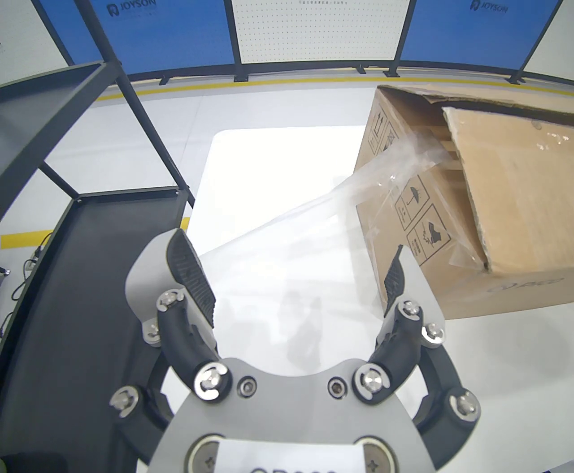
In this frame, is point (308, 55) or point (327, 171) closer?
point (327, 171)

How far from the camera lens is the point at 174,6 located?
5.092 ft

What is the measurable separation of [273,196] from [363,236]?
0.16 metres

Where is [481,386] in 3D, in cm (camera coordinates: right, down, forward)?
(20.9, 16.7, 21.7)

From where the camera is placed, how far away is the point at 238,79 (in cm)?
201.6

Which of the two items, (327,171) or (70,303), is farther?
(70,303)

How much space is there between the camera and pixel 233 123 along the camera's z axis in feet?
5.31

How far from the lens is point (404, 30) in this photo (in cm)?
175.0

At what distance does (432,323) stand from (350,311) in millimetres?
198

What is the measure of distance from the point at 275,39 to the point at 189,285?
2462mm

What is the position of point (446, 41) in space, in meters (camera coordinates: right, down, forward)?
(1.437, -1.830, 1.806)

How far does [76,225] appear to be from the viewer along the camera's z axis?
604 millimetres

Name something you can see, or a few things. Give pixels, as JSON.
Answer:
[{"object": "loose clear film", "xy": [314, 211]}]

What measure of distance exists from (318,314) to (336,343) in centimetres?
3.8

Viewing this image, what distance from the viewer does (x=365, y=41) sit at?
1829 mm

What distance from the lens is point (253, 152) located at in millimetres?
440

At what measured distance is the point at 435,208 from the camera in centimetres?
16.1

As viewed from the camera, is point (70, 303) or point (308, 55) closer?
point (70, 303)
